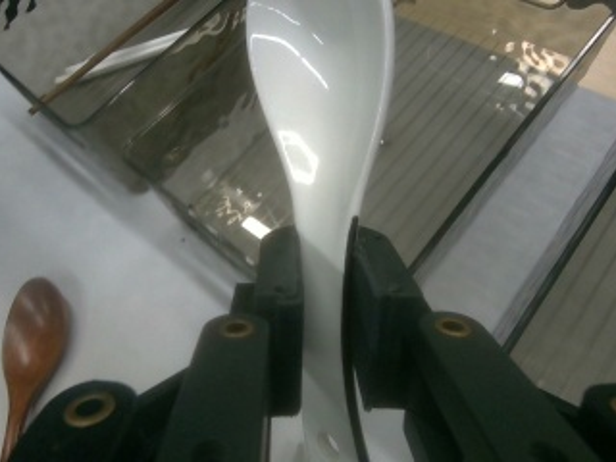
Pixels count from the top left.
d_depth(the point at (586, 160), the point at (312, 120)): 17 cm
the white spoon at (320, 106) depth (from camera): 9 cm
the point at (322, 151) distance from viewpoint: 9 cm
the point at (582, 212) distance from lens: 25 cm
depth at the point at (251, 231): 27 cm
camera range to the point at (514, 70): 30 cm
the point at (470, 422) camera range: 5 cm
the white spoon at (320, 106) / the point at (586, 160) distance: 24 cm
